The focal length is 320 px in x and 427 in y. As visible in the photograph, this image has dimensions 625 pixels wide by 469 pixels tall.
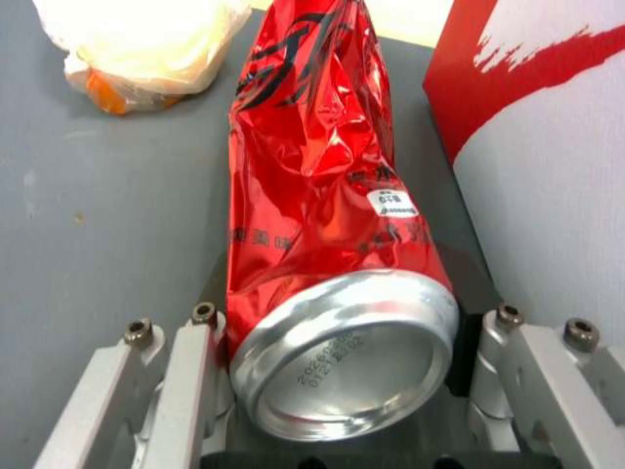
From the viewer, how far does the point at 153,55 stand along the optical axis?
6.03 inches

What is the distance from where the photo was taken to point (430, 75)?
20.5 centimetres

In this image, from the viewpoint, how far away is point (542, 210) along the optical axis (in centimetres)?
9.9

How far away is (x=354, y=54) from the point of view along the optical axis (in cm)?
11.8

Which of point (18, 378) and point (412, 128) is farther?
point (412, 128)

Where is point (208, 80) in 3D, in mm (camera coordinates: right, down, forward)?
(-59, -67, 178)

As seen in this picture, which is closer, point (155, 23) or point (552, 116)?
point (552, 116)

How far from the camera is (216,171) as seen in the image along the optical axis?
15.2 cm

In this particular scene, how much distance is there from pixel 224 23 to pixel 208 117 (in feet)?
0.131

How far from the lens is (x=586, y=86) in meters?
0.084

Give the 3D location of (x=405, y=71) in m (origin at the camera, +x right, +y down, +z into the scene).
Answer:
(0.072, -0.095, 0.240)

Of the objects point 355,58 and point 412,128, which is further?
point 412,128

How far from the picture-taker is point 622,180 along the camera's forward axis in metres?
0.074

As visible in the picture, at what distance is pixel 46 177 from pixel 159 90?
0.056 m

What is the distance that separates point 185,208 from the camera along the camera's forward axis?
138mm

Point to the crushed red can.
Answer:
(325,195)

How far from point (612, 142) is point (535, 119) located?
0.097 feet

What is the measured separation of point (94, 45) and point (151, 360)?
0.399 feet
